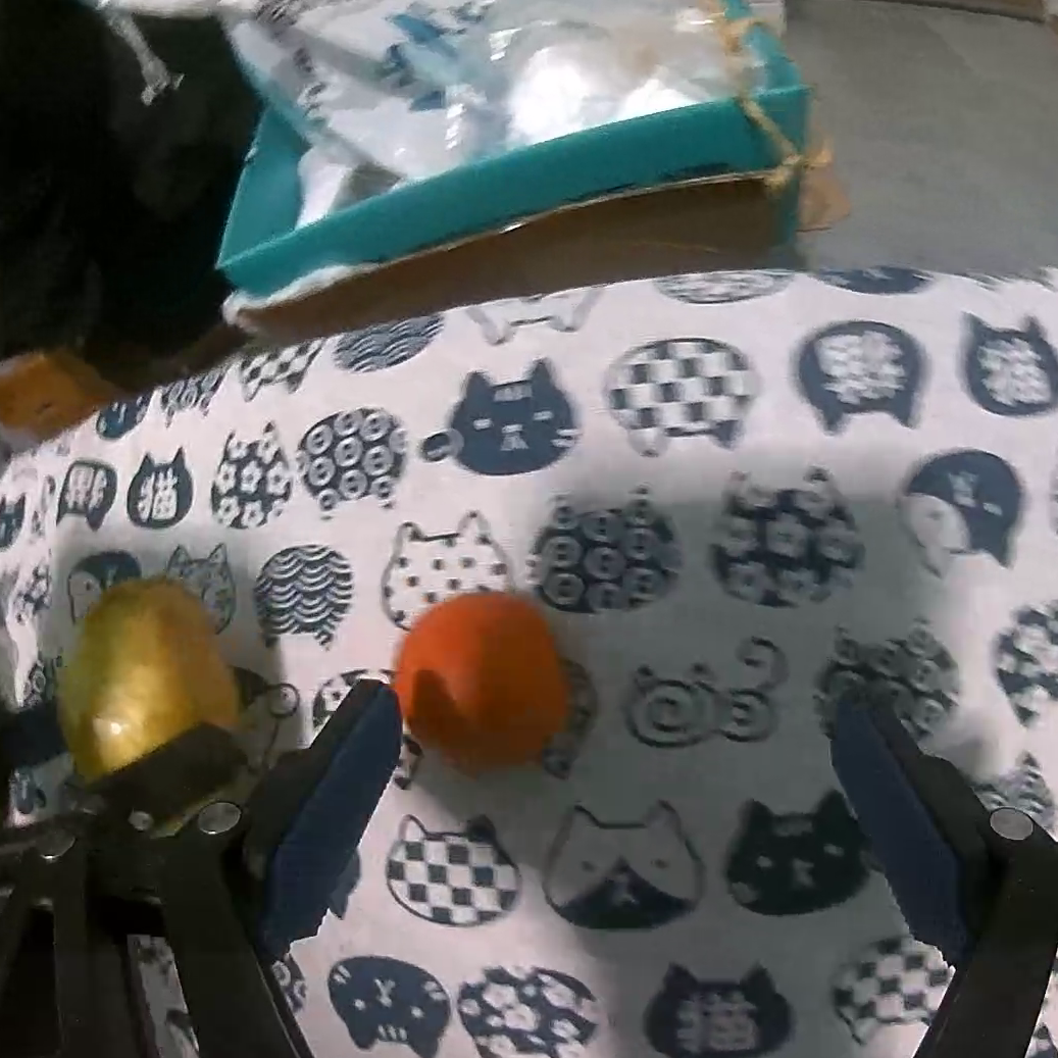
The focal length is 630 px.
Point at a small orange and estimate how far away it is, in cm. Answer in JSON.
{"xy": [477, 666], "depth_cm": 13.4}
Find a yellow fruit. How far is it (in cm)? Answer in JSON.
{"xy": [143, 675], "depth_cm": 12.8}
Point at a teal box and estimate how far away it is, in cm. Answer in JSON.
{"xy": [262, 251], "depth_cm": 29.1}
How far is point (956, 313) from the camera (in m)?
0.162
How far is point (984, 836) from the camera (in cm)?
6.8
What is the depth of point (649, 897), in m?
0.147
